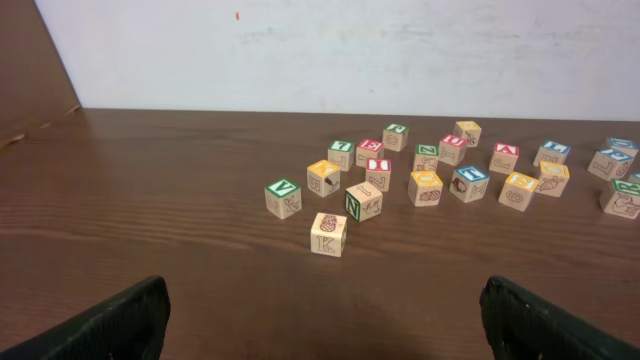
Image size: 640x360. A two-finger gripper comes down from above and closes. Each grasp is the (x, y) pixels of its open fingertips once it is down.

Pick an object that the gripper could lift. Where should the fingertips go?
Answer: [[450, 172], [481, 209]]

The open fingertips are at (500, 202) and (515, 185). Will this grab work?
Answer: Yes

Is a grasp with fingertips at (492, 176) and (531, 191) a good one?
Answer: No

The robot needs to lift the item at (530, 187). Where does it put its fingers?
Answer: [[493, 188], [539, 206]]

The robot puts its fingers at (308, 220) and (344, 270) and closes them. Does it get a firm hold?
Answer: Yes

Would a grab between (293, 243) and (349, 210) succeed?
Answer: No

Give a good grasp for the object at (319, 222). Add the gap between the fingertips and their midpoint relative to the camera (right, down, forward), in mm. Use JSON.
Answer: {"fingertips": [[304, 236], [355, 246]], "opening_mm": 53, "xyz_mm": [7, 61, 327]}

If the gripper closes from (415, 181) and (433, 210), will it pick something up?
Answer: Yes

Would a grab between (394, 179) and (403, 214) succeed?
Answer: No

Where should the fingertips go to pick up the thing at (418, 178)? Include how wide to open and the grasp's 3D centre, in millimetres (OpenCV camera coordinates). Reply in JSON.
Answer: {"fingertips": [[401, 195], [444, 193]], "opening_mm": 53, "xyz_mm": [121, 17, 389]}

